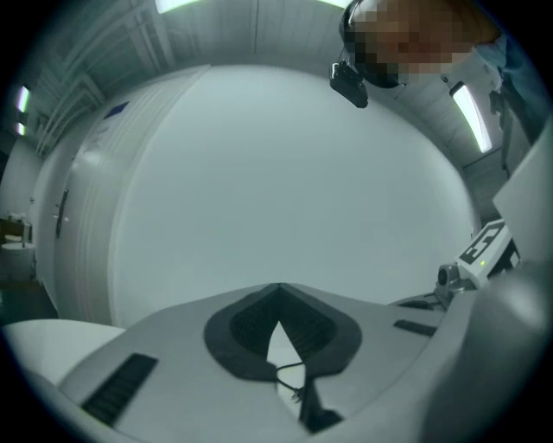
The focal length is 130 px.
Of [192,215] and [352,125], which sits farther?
[352,125]

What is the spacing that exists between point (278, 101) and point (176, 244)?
0.662m

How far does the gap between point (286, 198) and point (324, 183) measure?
0.139m

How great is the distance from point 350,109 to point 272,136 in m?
0.508

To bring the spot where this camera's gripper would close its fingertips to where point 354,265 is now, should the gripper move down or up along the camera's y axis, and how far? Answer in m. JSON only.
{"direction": "down", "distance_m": 0.087}

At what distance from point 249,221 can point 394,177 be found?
65.2cm

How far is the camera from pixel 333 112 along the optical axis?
0.478m

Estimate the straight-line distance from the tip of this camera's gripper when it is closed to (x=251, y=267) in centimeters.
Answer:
24.6

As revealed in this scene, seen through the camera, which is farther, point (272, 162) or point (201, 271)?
point (272, 162)

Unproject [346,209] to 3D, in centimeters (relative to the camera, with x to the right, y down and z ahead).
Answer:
(22.6, -3.6, 39.4)

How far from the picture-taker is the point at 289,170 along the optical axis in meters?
0.391

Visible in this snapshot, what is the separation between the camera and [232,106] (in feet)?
1.355

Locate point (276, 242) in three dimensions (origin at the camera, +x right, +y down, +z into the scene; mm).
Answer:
(-1, 60, 351)

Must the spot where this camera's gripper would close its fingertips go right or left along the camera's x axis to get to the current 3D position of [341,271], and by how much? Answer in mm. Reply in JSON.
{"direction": "right", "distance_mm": 187}

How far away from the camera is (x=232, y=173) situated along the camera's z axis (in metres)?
0.366

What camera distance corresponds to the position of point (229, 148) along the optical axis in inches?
14.92

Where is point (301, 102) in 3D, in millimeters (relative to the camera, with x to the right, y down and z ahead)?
(106, -533, 463)

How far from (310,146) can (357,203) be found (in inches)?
10.14

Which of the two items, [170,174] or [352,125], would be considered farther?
[352,125]

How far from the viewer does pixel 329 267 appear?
0.356m

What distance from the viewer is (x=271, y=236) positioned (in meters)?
0.352

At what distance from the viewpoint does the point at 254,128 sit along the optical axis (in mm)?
404

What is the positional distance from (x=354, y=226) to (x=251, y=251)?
0.329m

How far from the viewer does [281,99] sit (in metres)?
0.452

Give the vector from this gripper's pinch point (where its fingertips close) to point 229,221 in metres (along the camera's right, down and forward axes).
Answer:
(-0.139, -0.050, 0.233)
